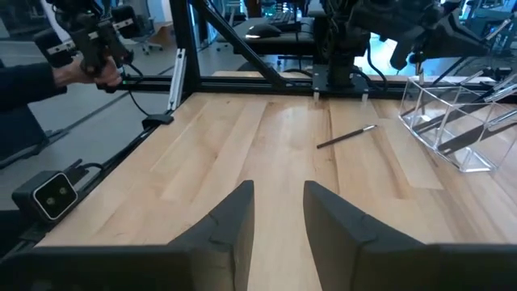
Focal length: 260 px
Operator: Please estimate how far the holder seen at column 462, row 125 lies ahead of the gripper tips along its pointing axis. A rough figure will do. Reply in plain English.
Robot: The fingertips would draw even with the holder after a forward move of 269 mm.
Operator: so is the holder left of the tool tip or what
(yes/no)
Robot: No
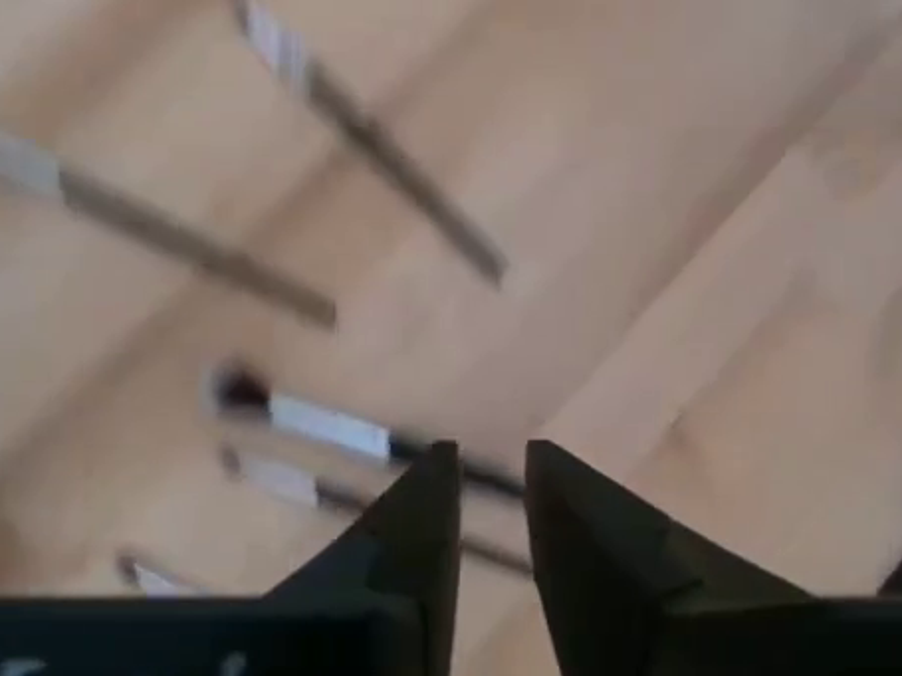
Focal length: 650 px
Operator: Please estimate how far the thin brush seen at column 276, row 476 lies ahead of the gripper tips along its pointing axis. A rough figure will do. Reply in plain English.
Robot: The fingertips would draw even with the thin brush seen at column 276, row 476 after a forward move of 116 mm.
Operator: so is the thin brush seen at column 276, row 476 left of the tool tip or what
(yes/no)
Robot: Yes
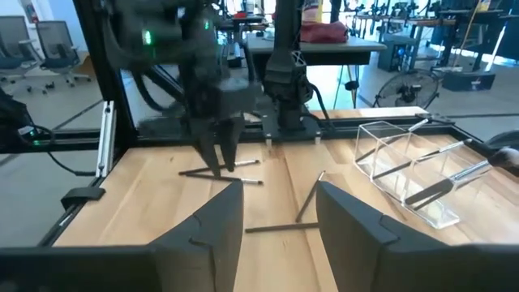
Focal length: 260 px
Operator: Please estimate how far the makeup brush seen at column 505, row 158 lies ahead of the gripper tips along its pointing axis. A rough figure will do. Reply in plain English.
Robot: The fingertips would draw even with the makeup brush seen at column 505, row 158 after a forward move of 177 mm.
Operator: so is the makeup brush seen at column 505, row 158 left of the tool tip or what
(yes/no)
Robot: No
